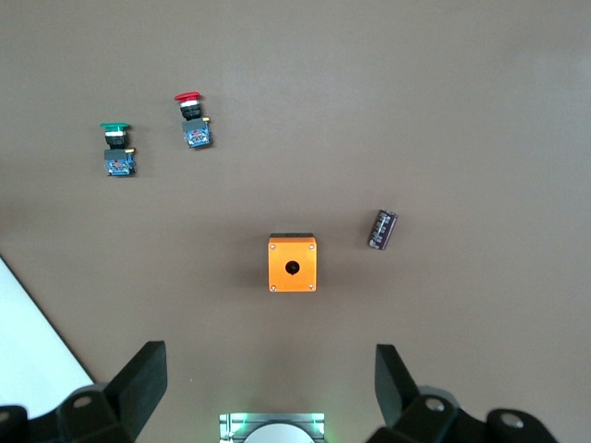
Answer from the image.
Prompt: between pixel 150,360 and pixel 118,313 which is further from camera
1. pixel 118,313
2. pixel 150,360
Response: 1. pixel 118,313

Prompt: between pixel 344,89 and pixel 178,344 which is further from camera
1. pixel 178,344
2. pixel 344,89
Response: 1. pixel 178,344

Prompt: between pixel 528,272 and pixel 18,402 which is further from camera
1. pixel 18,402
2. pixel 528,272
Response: 2. pixel 528,272

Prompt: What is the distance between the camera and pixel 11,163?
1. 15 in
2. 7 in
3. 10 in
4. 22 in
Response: 4. 22 in

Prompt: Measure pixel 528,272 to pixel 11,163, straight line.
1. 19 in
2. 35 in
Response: 2. 35 in

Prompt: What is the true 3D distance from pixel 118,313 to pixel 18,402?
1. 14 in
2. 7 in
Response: 2. 7 in

